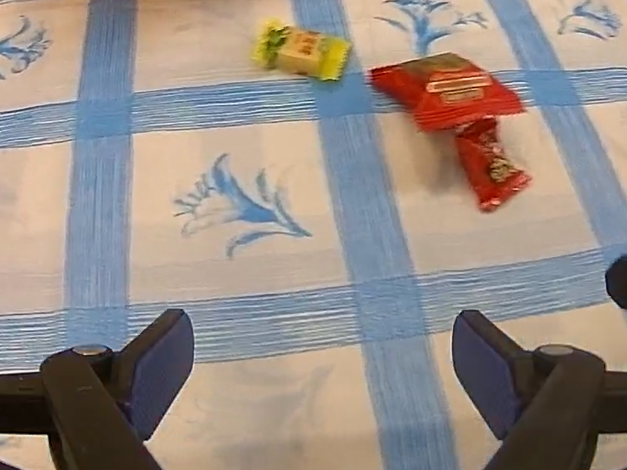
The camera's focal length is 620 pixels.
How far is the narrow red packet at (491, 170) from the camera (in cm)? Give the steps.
Actual size ≈ 4.1 cm
Edge pixels: (464, 124), (509, 200)
Apparent size = sqrt((509 - 464)^2 + (200 - 124)^2) = 88 px
Depth = focal length * actual size / apparent size = 620 * 4.1 / 88 = 28.9 cm
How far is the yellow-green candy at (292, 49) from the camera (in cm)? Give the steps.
Actual size ≈ 4.7 cm
Edge pixels: (257, 42), (346, 62)
Apparent size = sqrt((346 - 257)^2 + (62 - 42)^2) = 91 px
Depth = focal length * actual size / apparent size = 620 * 4.7 / 91 = 32.0 cm
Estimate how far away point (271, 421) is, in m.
0.22
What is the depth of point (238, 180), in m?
0.28
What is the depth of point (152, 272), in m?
0.25
